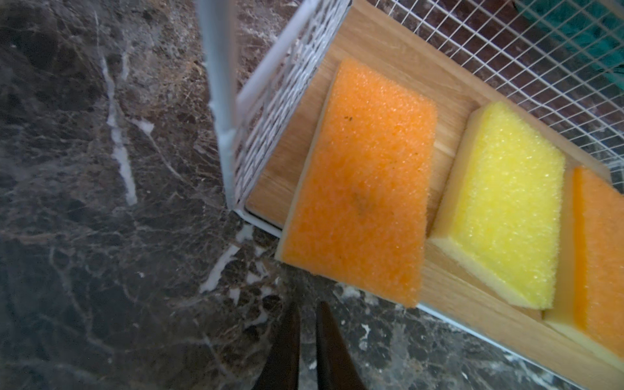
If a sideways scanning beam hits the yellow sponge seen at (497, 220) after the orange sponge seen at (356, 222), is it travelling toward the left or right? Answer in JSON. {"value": "right"}
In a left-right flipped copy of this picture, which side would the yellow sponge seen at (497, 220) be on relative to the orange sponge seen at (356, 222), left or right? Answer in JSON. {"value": "left"}
